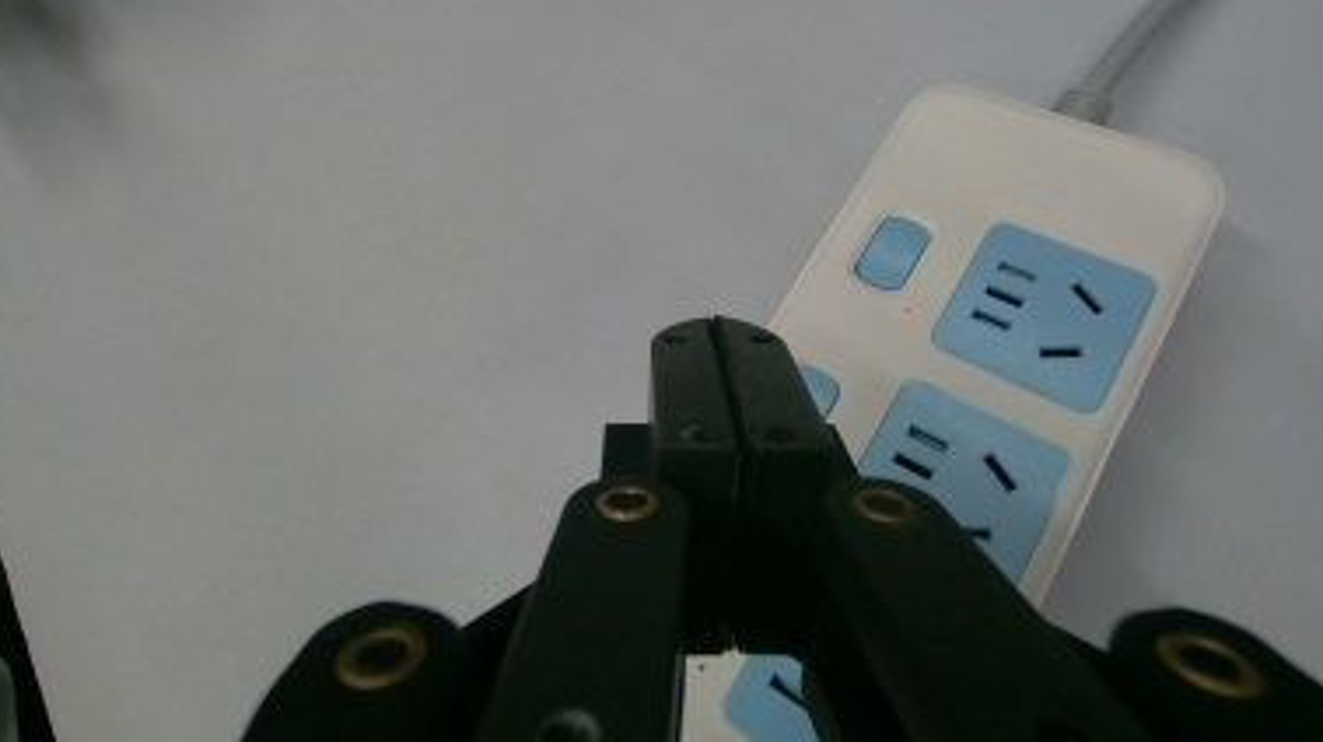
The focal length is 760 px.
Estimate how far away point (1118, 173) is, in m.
0.164
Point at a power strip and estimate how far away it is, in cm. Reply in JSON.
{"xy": [981, 306], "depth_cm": 15.8}
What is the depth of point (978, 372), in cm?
15.3
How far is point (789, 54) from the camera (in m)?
0.234
